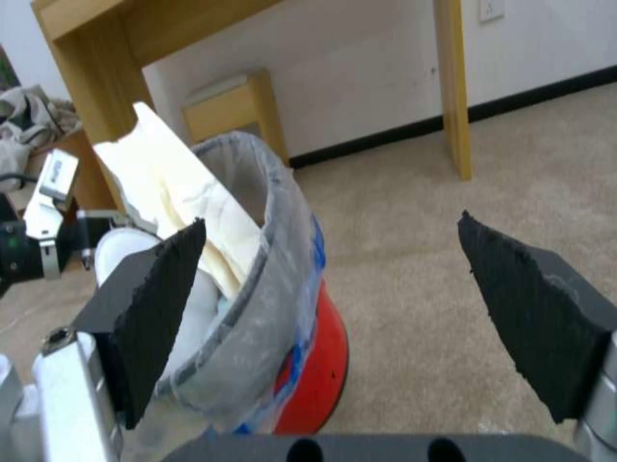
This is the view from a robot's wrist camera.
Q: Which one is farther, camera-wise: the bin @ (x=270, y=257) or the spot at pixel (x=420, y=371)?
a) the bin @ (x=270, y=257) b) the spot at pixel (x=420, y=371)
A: b
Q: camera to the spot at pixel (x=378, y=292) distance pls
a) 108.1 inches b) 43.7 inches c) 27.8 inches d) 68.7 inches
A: c
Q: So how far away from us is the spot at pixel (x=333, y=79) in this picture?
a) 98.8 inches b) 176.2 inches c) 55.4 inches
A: c
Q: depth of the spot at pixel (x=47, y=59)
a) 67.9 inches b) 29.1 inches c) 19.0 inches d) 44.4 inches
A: a
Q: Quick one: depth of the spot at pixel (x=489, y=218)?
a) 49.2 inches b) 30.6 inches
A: b
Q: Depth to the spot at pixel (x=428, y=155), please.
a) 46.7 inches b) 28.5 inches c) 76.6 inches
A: a
